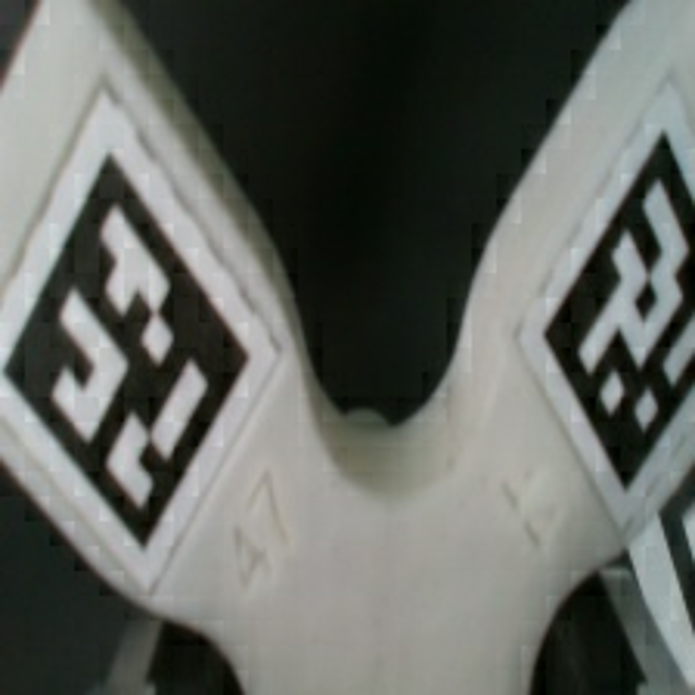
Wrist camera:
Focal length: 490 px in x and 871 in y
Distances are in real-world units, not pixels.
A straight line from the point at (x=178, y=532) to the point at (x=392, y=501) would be one inch long.
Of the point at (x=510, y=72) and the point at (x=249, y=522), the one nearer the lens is the point at (x=249, y=522).
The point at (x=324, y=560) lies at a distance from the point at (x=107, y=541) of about one inch.
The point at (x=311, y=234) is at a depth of five inches.
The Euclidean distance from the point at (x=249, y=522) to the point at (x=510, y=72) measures four inches.
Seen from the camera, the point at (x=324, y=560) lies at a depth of three inches.
